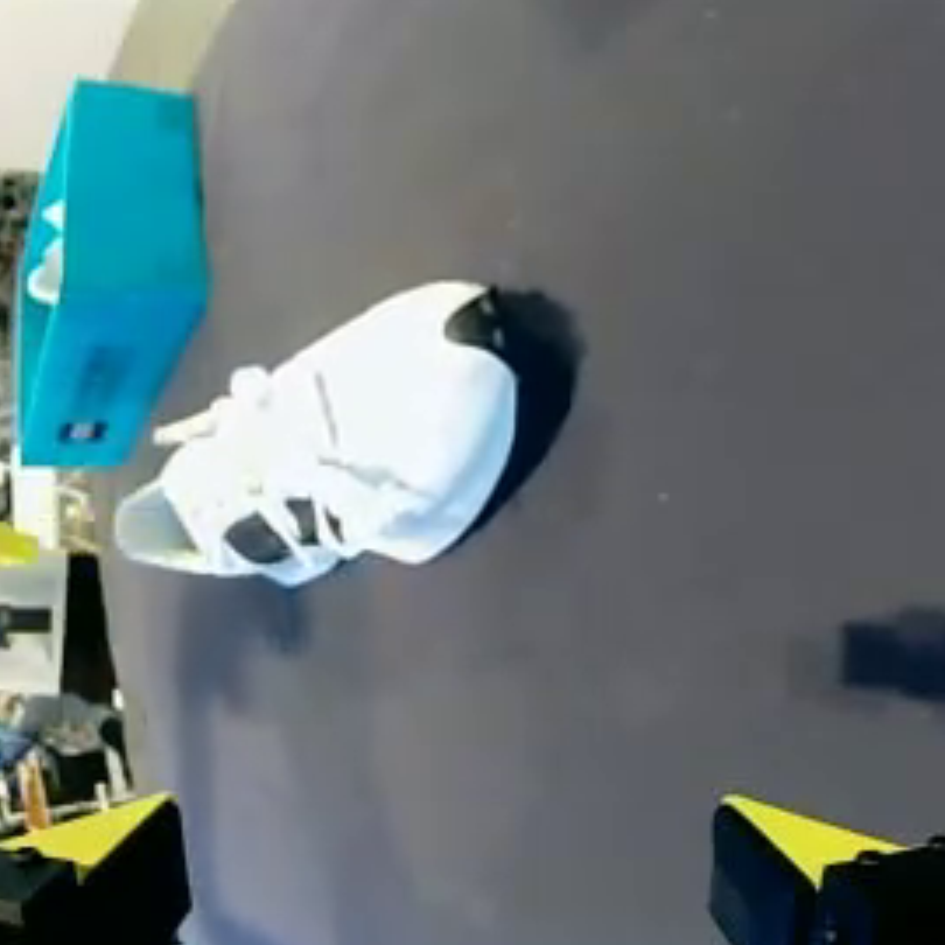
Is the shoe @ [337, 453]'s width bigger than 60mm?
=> yes
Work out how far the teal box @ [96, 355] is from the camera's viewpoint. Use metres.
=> 0.630m
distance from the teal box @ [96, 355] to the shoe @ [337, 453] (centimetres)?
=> 45.4cm
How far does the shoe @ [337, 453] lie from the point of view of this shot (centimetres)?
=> 31.1cm
